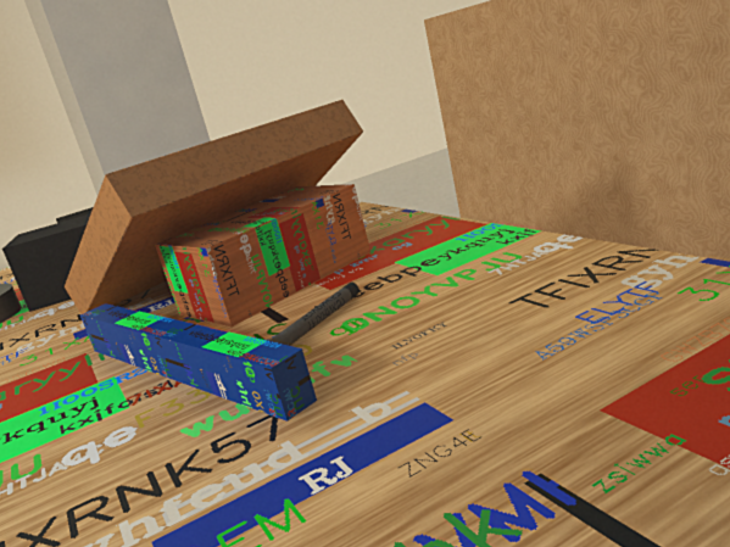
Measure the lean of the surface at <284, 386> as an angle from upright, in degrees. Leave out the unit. 1
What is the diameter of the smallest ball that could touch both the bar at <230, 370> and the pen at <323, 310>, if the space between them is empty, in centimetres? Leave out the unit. 0.4
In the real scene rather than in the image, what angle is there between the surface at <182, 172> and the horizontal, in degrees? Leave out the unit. 61
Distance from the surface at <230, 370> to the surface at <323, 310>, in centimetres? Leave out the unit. 8.0
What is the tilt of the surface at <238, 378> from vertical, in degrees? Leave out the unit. 0
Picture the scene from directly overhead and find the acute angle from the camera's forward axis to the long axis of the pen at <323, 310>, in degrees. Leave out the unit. 38
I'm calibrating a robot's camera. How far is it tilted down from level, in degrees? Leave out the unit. 18
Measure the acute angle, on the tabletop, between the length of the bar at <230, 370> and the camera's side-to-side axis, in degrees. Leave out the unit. 43
